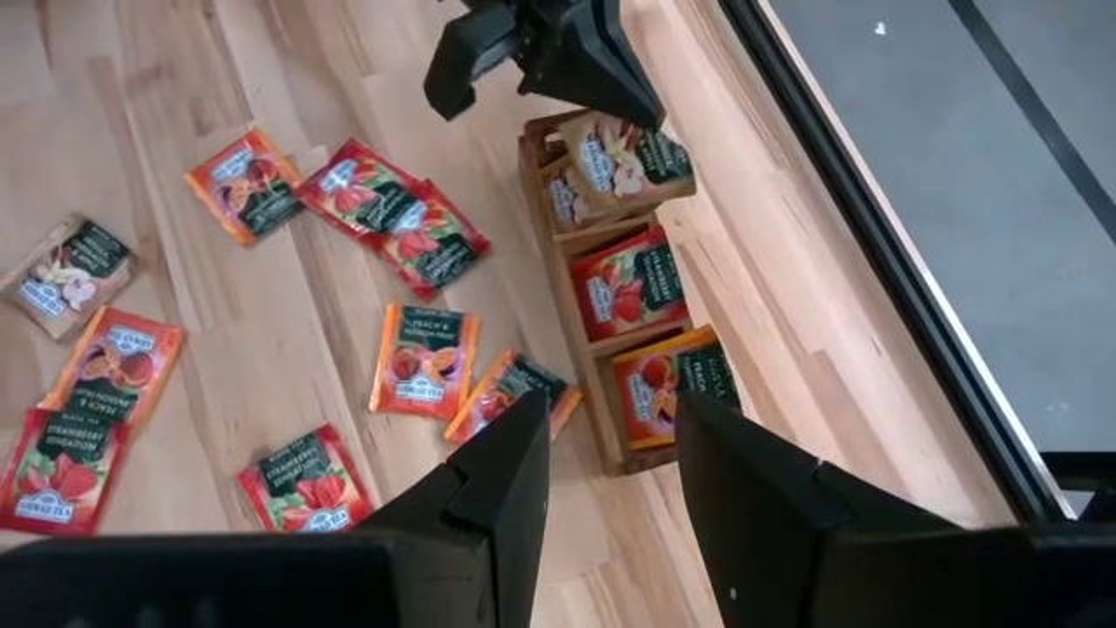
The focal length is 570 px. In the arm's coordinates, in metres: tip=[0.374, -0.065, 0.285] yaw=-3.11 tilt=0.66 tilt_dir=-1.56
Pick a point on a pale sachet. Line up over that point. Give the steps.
Pale sachet: pixel (632, 157)
Going straight down, the gripper lands at: (575, 468)
Gap right in the picture ≈ 0.033 m
Gap up in the picture ≈ 0.186 m
Picture right, in the arm's axes = (cos(yaw), sin(yaw)) = (cos(-3.11), sin(-3.11)) = (-1.000, -0.032)
Picture up, in the arm's axes = (-sin(yaw), cos(yaw)) = (0.032, -1.000)
Move = gap right × picture right + gap up × picture up = 0.033 × (-1.000, -0.032) + 0.186 × (0.032, -1.000) = (-0.027, -0.187) m
Goal = tip + move = (0.374, -0.065) + (-0.027, -0.187) = (0.347, -0.252) m
Distance to move = √((-0.027)² + (-0.187)²) = 0.189 m
Lined up already (within 0.02 m)? 0.189 ≥ 0.02, so no
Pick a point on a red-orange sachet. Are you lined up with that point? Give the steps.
Red-orange sachet: pixel (635, 278)
Going straight down, the gripper lands at: (575, 468)
Gap right in the picture ≈ 0.040 m
Gap up in the picture ≈ 0.125 m
Picture right, in the arm's axes = (cos(yaw), sin(yaw)) = (cos(-3.11), sin(-3.11)) = (-1.000, -0.032)
Picture up, in the arm's axes = (-sin(yaw), cos(yaw)) = (0.032, -1.000)
Move = gap right × picture right + gap up × picture up = 0.040 × (-1.000, -0.032) + 0.125 × (0.032, -1.000) = (-0.036, -0.126) m
Goal = tip + move = (0.374, -0.065) + (-0.036, -0.126) = (0.338, -0.191) m
Distance to move = √((-0.036)² + (-0.126)²) = 0.131 m
Lined up (within 0.02 m)? 0.131 ≥ 0.02, so no
